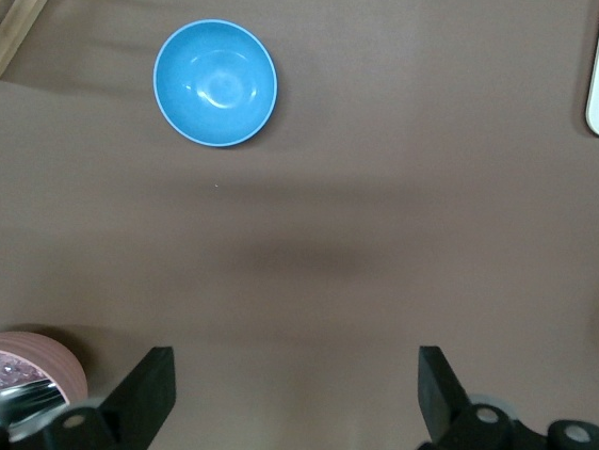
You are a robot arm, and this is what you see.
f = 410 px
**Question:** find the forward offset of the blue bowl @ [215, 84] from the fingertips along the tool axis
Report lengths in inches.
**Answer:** Still 13.6 in.

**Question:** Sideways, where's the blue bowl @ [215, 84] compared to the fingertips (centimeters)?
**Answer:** Roughly 12.0 cm to the left for the blue bowl @ [215, 84].

